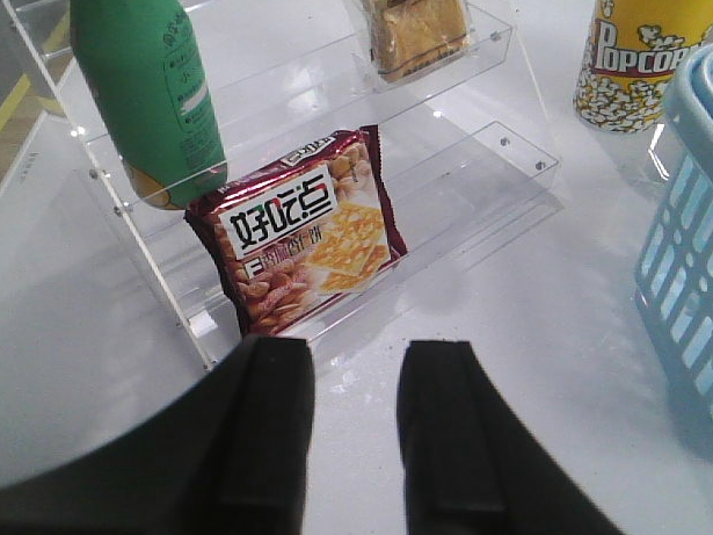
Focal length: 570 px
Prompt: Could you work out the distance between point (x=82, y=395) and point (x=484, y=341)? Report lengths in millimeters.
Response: About 294 mm.

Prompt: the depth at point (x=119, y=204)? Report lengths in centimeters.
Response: Somewhere near 34.6 cm.

